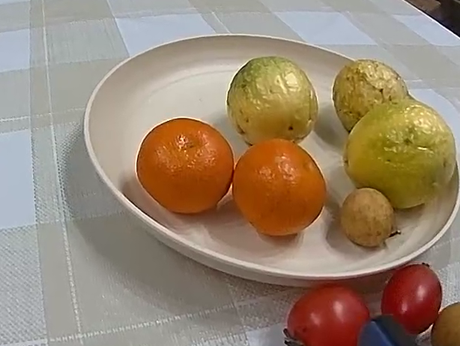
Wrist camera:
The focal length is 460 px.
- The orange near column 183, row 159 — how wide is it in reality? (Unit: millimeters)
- About 49 millimeters
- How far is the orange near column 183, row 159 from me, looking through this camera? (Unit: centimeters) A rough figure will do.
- About 22 centimeters
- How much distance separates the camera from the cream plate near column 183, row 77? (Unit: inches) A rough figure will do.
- About 13 inches
